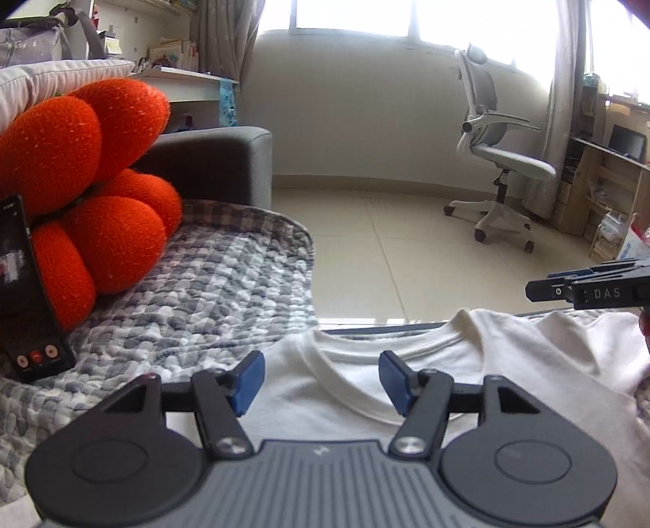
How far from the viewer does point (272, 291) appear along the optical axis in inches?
14.96

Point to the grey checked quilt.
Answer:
[211, 293]

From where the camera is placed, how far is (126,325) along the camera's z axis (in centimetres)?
25.1

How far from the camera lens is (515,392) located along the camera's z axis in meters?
0.07

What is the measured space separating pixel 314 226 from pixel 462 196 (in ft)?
3.98

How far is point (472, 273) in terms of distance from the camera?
3.691ft

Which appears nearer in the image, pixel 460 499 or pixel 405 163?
pixel 460 499

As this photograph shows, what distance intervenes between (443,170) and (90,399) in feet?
7.11

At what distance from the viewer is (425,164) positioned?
72.88 inches

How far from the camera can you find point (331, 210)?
63.71 inches

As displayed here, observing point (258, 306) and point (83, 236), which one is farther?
point (258, 306)

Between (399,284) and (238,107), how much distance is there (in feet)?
4.86

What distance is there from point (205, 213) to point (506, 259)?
1.33 meters

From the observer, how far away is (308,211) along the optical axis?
159.5cm

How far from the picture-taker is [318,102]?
164.5 cm

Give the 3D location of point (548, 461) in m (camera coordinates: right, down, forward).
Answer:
(0.050, 0.038, 0.044)

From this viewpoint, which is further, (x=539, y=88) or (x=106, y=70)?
(x=539, y=88)

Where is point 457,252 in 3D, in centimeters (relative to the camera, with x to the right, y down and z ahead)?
(61.8, -15.1, 126.7)
